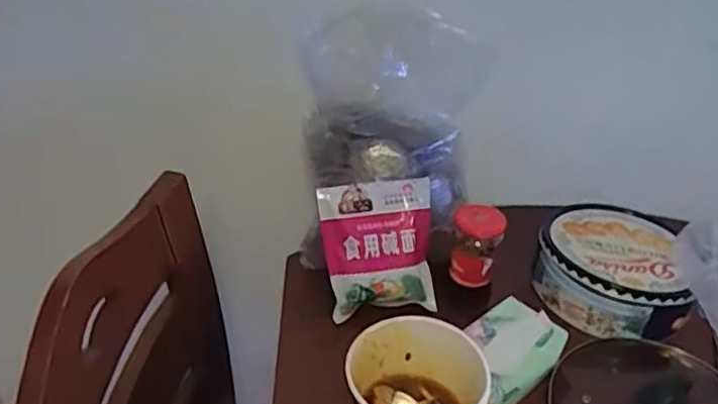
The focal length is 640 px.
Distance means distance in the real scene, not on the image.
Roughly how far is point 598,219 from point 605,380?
24.9 cm

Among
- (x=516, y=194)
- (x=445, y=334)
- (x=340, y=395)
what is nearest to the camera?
(x=445, y=334)

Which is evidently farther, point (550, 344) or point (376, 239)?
point (376, 239)

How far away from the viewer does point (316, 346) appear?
848 mm

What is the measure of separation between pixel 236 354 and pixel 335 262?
7.45 inches

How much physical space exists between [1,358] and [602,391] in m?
1.161

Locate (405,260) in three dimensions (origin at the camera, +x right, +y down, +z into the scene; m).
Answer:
(0.060, 0.076, 0.833)

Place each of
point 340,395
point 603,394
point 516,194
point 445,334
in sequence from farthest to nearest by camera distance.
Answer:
point 516,194, point 340,395, point 603,394, point 445,334

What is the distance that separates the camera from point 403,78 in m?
0.890

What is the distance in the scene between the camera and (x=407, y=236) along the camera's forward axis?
837 mm

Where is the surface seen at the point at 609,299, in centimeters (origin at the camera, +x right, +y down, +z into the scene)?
(31.5, 12.3, 79.5)

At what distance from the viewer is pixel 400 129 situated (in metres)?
0.849

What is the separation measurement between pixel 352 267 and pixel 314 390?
193 mm

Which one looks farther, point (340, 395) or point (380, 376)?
point (340, 395)

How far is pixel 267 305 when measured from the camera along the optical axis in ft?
2.686

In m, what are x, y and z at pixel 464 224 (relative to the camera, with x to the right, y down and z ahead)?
(0.135, 0.029, 0.821)

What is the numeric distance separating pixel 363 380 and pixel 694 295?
42.0 centimetres

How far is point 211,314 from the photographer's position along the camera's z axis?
0.812 m

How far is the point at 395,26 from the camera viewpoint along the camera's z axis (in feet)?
2.847

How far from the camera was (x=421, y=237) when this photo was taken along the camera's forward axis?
84.8 centimetres

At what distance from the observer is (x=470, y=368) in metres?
0.736

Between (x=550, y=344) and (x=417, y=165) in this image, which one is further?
(x=417, y=165)

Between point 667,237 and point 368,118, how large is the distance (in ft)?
1.495
